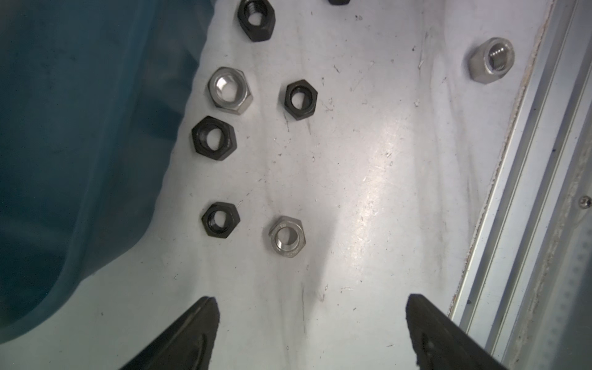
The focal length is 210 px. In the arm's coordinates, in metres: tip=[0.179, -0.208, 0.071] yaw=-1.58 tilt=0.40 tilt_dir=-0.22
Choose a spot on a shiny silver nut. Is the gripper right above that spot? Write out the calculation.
Shiny silver nut: at (286, 233)
Spot straight below the gripper: (296, 255)
Gap right in the image ~ -0.007 m
Gap up in the image ~ 0.013 m
Image right, in the arm's axes = (cos(yaw), sin(yaw)) = (cos(-1.58), sin(-1.58)) = (-0.009, -1.000)
Image up, in the arm's axes = (-sin(yaw), cos(yaw)) = (1.000, -0.009)
Move = gap right * image right + gap up * image up = -0.007 * (-0.009, -1.000) + 0.013 * (1.000, -0.009) = (0.013, 0.007) m
New position = tip + move = (0.179, -0.208) + (0.013, 0.007) = (0.192, -0.201) m
Distance to move = sqrt(0.013**2 + 0.007**2) = 0.015 m
Lined up (within 0.02 m)? 0.015 < 0.02, so yes
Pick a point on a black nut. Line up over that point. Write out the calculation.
Black nut: at (208, 124)
Spot straight below the gripper: (296, 255)
Gap right in the image ~ -0.056 m
Gap up in the image ~ 0.083 m
Image right, in the arm's axes = (cos(yaw), sin(yaw)) = (cos(-1.58), sin(-1.58)) = (-0.009, -1.000)
Image up, in the arm's axes = (-sin(yaw), cos(yaw)) = (1.000, -0.009)
Move = gap right * image right + gap up * image up = -0.056 * (-0.009, -1.000) + 0.083 * (1.000, -0.009) = (0.084, 0.055) m
New position = tip + move = (0.179, -0.208) + (0.084, 0.055) = (0.263, -0.153) m
Distance to move = sqrt(0.084**2 + 0.055**2) = 0.100 m
Already lined up (within 0.02 m)? 0.100 >= 0.02, so no
